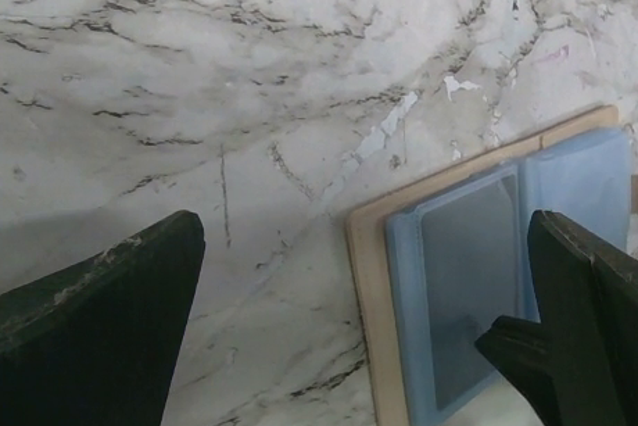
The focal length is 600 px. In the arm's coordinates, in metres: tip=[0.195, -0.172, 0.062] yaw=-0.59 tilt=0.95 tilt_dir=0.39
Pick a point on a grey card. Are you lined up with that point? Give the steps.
Grey card: at (469, 279)
Where the gripper would land if lowered straight down: (272, 191)
Gap right in the picture ≈ 0.079 m
Gap up in the picture ≈ -0.044 m
Picture right, in the arm's axes = (cos(yaw), sin(yaw)) = (cos(-0.59), sin(-0.59)) = (0.831, -0.556)
Picture up, in the arm's axes = (-sin(yaw), cos(yaw)) = (0.556, 0.831)
Move = gap right · picture right + gap up · picture up = 0.079 · (0.831, -0.556) + (-0.044) · (0.556, 0.831) = (0.041, -0.080) m
New position = tip + move = (0.195, -0.172) + (0.041, -0.080) = (0.236, -0.252) m
Length of the move = √(0.041² + (-0.080)²) = 0.090 m
Lined up (within 0.02 m)? 0.090 ≥ 0.02, so no
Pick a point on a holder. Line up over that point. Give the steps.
Holder: at (372, 267)
Where the gripper would land if lowered straight down: (272, 191)
Gap right in the picture ≈ 0.038 m
Gap up in the picture ≈ -0.032 m
Picture right, in the arm's axes = (cos(yaw), sin(yaw)) = (cos(-0.59), sin(-0.59)) = (0.831, -0.556)
Picture up, in the arm's axes = (-sin(yaw), cos(yaw)) = (0.556, 0.831)
Move = gap right · picture right + gap up · picture up = 0.038 · (0.831, -0.556) + (-0.032) · (0.556, 0.831) = (0.014, -0.048) m
New position = tip + move = (0.195, -0.172) + (0.014, -0.048) = (0.209, -0.220) m
Length of the move = √(0.014² + (-0.048)²) = 0.050 m
Lined up before the move (within 0.02 m)? 0.050 ≥ 0.02, so no
